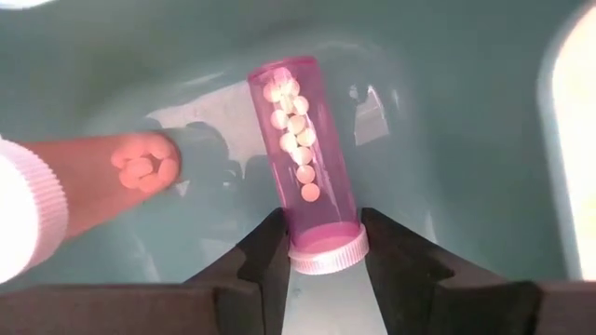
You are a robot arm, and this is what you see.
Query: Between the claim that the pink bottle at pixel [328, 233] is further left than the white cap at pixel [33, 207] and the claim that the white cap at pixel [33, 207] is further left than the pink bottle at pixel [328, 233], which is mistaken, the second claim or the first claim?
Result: The first claim
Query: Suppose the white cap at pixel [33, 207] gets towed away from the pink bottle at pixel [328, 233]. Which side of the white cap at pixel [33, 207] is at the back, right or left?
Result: Right
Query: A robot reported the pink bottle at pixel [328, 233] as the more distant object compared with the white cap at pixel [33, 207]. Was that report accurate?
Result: Yes
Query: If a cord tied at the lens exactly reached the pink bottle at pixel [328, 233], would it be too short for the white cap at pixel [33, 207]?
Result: No
